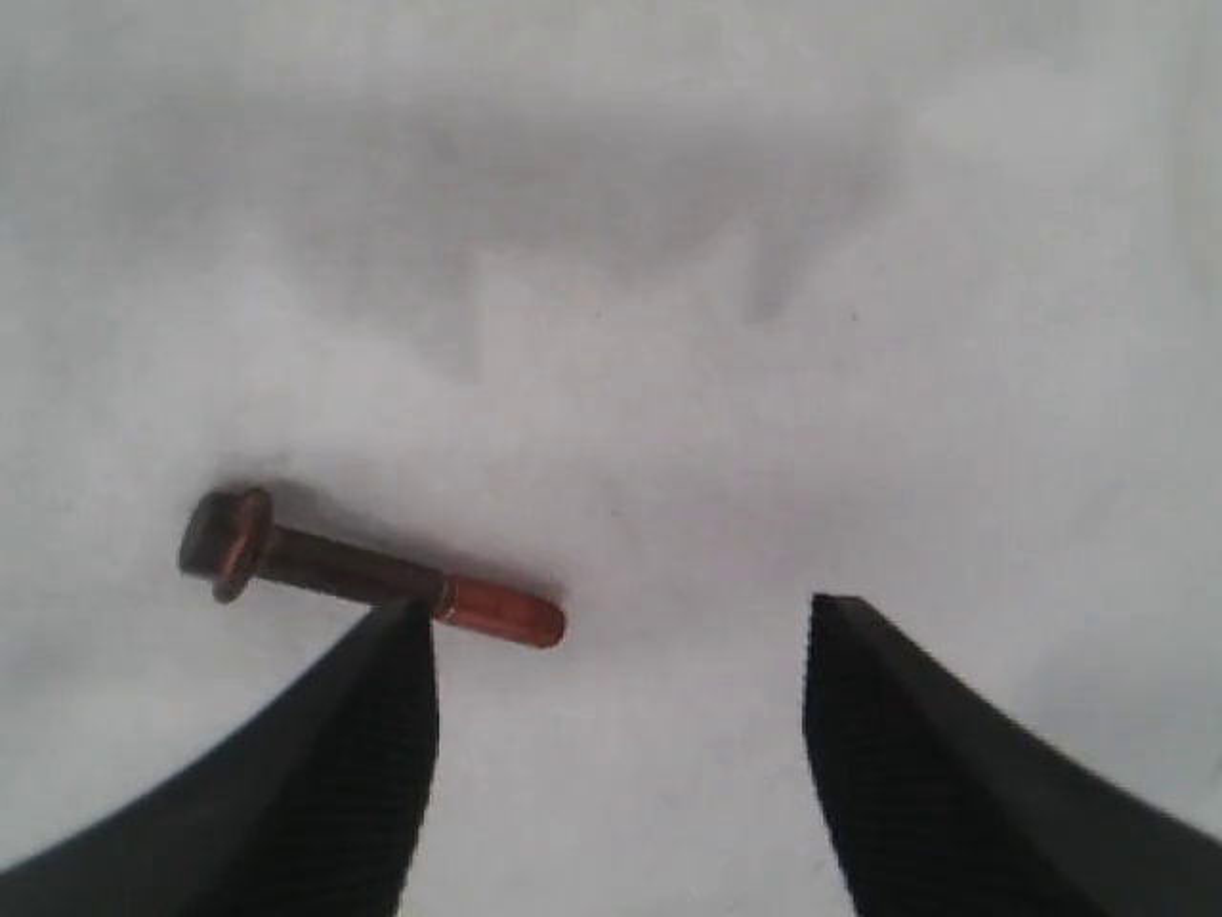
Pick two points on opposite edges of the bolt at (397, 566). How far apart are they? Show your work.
Real size ~ 6.2 cm
Opposite edges: (183, 534), (514, 584)
Apparent size = sqrt((514 - 183)**2 + (584 - 534)**2) = 335 px
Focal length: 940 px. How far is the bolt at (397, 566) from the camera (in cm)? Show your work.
Depth = focal length * real size / apparent size = 940 * 6.2 / 335 = 17.4 cm
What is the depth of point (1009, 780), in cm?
7.7
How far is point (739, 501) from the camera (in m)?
0.195
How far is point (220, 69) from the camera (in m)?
0.138
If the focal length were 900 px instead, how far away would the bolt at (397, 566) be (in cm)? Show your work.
Depth = focal length * real size / apparent size = 900 * 6.2 / 335 = 16.7 cm
